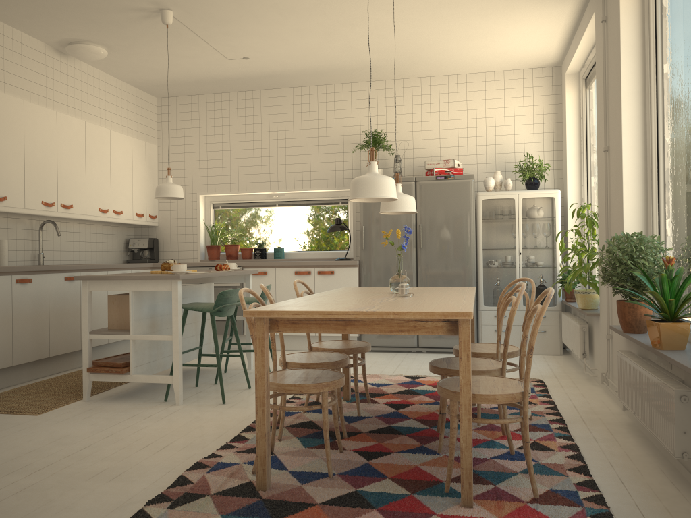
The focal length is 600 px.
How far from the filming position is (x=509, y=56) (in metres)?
5.83

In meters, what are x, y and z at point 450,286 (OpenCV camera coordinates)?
(1.03, 0.31, 5.86)

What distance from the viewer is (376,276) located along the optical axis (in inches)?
237

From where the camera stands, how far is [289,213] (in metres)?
6.96

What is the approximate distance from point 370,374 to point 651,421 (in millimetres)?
2455

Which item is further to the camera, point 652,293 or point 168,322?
point 168,322

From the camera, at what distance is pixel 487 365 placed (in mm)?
2975

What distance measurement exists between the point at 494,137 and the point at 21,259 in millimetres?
4752

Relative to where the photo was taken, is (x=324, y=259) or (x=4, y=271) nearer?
(x=4, y=271)

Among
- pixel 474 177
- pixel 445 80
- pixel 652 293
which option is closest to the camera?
pixel 652 293

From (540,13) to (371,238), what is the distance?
252 cm

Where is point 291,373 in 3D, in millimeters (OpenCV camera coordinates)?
(-253, 563, 2818)

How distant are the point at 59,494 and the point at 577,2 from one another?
4673mm

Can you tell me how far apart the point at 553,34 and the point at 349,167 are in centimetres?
244

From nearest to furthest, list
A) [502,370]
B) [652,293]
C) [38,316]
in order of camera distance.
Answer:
[652,293]
[502,370]
[38,316]

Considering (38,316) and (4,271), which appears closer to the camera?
(4,271)

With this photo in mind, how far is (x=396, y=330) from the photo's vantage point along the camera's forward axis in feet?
7.79

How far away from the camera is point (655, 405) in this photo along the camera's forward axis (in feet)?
8.70

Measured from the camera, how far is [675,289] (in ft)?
9.09

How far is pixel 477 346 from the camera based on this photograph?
360 cm

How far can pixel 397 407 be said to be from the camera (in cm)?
377

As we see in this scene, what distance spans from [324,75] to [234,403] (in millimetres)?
3773

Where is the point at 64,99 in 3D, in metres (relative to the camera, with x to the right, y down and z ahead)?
(-2.60, -1.44, 5.53)
